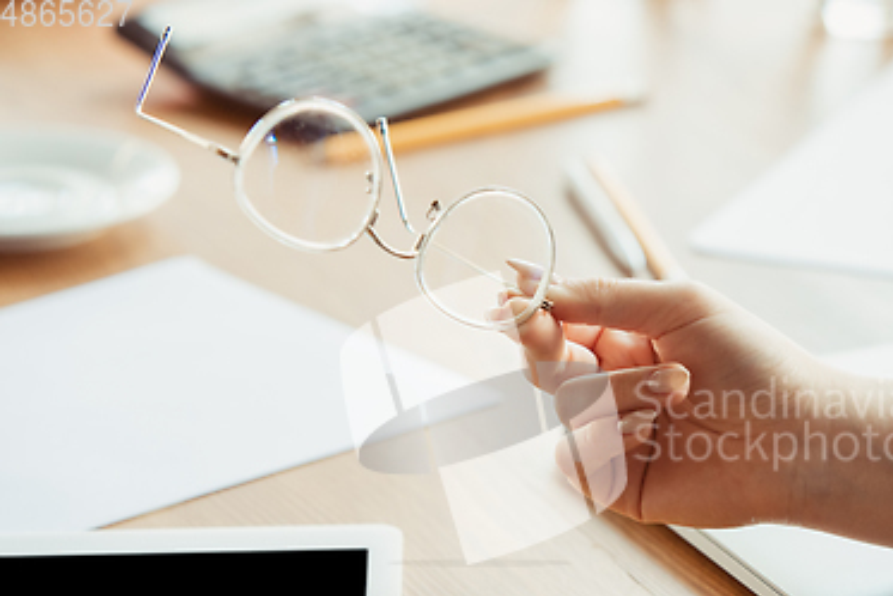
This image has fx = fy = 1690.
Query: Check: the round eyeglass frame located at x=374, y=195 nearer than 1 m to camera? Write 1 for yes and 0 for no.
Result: 1
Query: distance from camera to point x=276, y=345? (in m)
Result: Looks like 0.696 m.
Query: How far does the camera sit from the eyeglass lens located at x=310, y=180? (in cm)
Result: It's 58.1 cm away.
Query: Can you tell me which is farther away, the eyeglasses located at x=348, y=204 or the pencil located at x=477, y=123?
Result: The pencil is further.
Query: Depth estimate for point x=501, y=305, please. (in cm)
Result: The camera is 56.8 cm from point x=501, y=305.
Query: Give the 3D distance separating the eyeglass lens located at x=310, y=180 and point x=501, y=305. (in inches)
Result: roughly 3.2 in
